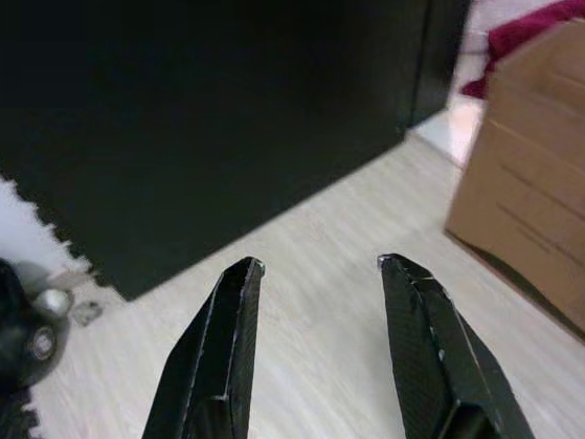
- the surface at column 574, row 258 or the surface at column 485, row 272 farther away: The surface at column 485, row 272.
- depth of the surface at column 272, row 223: 98.8 centimeters.
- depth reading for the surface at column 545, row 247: 71.0 centimeters.
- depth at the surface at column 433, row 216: 94.1 centimeters.
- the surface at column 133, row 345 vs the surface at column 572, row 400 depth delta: 15.4 centimeters.
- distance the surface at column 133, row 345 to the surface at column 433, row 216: 69.2 centimeters.
